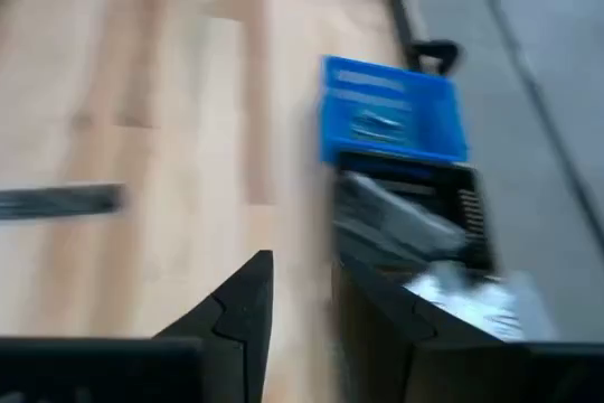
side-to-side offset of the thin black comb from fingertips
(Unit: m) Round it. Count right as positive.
-0.21
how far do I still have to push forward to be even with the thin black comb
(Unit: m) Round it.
0.21
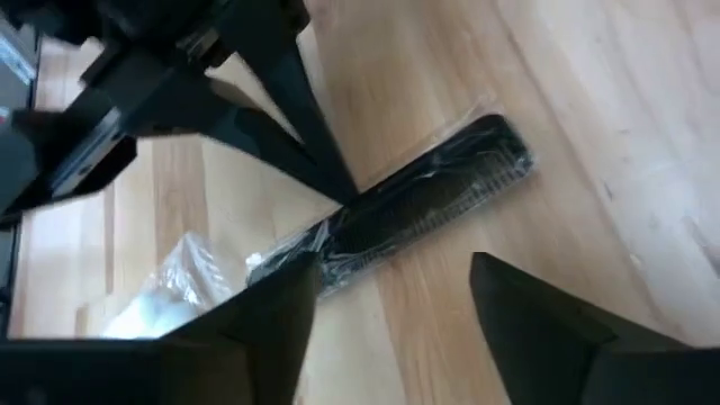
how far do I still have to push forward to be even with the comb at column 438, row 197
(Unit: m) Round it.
0.02
